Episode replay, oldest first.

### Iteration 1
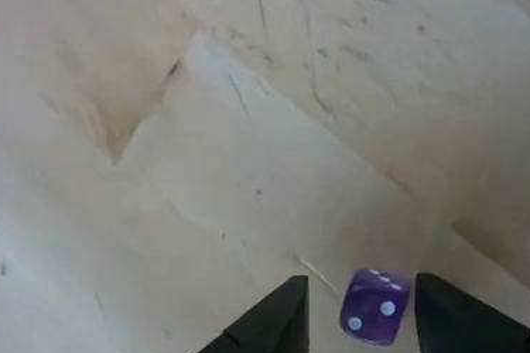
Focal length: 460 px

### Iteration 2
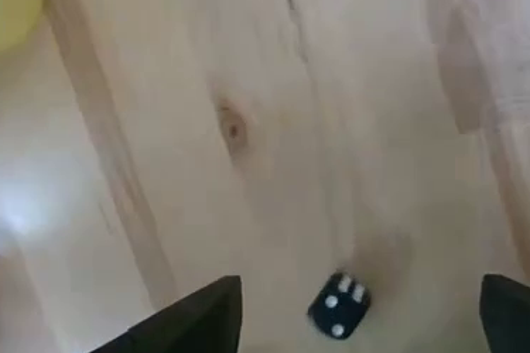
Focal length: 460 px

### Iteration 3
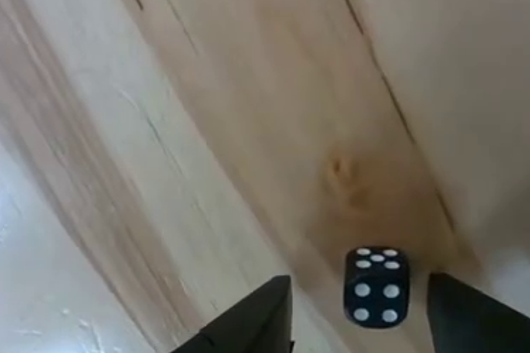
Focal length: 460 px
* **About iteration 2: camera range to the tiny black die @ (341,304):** 12.4 cm
